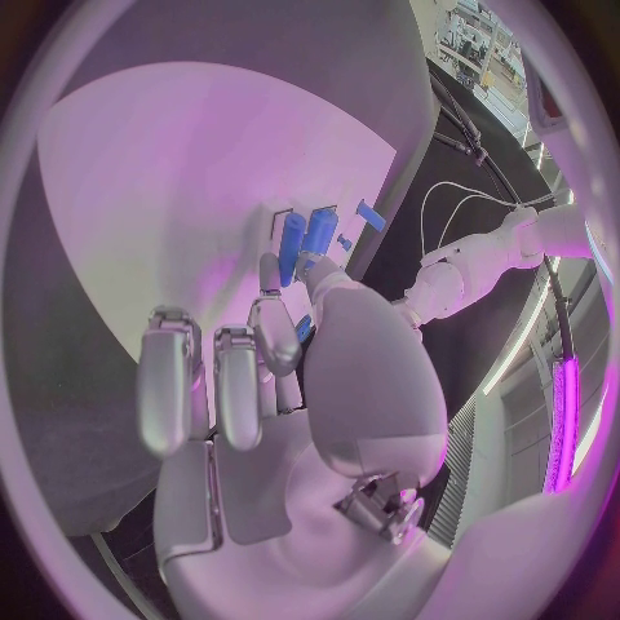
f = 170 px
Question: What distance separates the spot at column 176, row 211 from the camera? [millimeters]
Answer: Measured from the camera, the spot at column 176, row 211 is 66 mm away.

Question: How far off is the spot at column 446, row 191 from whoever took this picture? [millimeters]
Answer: From the viewpoint of this photo, the spot at column 446, row 191 is 454 mm away.

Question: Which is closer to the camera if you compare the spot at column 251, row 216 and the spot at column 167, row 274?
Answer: Depth-wise, of the spot at column 251, row 216 and the spot at column 167, row 274, the nearer is the spot at column 167, row 274.

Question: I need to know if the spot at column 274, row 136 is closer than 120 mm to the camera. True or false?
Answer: true

